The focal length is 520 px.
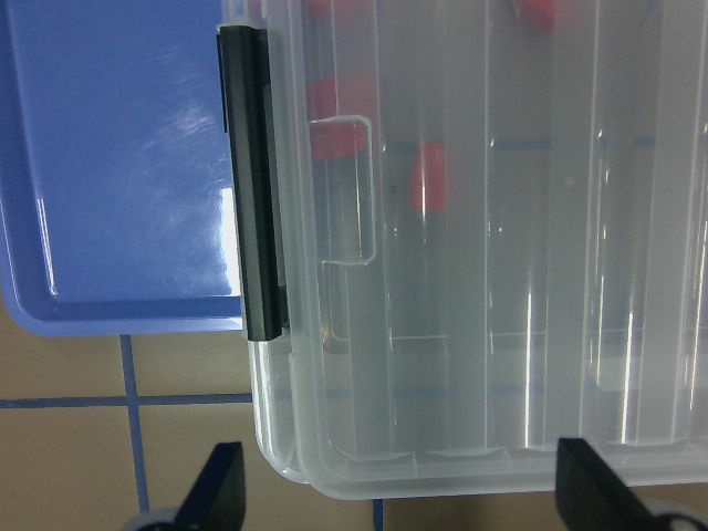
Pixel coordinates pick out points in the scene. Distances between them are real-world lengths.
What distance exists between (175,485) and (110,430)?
89mm

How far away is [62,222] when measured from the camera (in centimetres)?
47.8

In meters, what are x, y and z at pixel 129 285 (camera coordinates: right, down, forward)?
(-0.222, 0.021, 0.493)

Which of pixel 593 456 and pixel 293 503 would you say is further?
pixel 293 503

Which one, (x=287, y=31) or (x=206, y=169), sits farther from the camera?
(x=206, y=169)

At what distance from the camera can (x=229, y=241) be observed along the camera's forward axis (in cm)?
48.3

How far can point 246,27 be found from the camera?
0.891 ft

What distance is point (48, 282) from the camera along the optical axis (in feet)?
1.602

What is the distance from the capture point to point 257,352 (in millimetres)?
307

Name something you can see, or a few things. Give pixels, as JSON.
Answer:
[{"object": "red block", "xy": [429, 177]}]

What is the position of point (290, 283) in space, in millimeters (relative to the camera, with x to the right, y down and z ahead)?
(-42, 11, 298)

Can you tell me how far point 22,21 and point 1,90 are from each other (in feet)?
0.199

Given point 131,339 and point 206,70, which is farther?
point 131,339

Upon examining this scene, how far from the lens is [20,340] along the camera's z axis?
19.86 inches

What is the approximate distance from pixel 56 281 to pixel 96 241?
0.057 m

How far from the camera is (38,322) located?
0.470 m

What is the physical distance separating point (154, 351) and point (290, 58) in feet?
1.143

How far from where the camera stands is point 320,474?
316 mm
